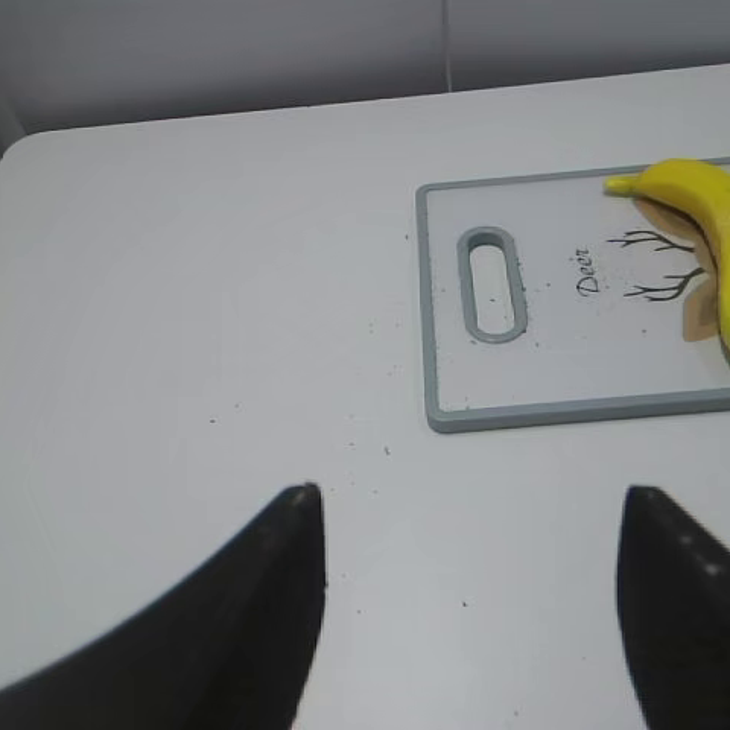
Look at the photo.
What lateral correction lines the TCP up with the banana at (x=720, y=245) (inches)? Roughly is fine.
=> right 6
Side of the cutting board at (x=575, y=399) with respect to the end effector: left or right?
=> right
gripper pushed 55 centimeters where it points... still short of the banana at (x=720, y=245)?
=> No
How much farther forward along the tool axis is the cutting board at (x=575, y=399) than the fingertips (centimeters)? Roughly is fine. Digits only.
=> 29
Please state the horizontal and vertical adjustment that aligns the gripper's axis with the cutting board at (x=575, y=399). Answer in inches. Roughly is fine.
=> right 3 and down 4
